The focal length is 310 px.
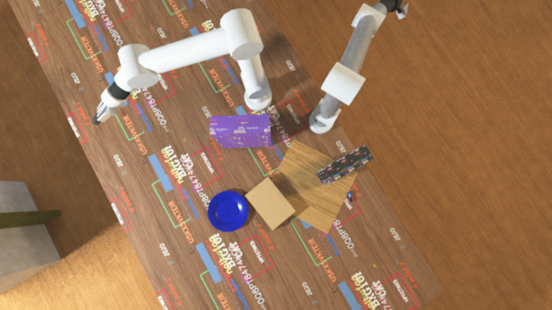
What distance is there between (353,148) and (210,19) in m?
0.810

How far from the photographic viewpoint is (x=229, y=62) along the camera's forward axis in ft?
4.198

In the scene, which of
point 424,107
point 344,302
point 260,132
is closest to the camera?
point 260,132

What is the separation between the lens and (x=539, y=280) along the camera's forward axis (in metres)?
1.834

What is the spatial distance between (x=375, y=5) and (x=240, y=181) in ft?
2.552

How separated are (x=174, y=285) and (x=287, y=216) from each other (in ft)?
1.628

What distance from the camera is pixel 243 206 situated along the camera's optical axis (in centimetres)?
118.3

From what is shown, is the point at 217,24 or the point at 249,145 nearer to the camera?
the point at 249,145

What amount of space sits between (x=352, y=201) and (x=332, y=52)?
1220 millimetres

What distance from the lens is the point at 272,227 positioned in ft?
3.784

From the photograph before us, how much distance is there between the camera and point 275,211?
1.162 m

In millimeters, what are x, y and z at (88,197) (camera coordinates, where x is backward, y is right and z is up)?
(-1900, -1161, -268)

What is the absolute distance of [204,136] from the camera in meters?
1.235

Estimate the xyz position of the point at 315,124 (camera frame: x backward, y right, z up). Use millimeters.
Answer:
(-1206, 155, 119)

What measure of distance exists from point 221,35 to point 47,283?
1953 millimetres

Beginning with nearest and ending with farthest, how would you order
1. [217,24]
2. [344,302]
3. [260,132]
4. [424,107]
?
[260,132] → [344,302] → [217,24] → [424,107]

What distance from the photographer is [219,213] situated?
1186mm

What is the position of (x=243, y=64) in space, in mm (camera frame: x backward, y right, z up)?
(-865, -91, 255)

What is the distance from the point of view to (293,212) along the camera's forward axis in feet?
3.811

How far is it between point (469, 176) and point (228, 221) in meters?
1.596

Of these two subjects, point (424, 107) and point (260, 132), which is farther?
point (424, 107)

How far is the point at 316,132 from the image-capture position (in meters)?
1.228
